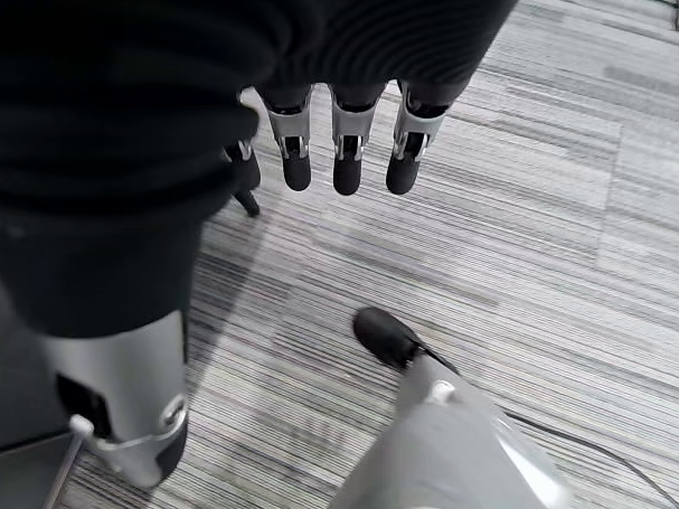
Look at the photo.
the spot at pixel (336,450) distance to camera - 54cm
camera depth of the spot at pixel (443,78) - 9cm
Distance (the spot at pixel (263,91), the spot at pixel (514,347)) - 59cm
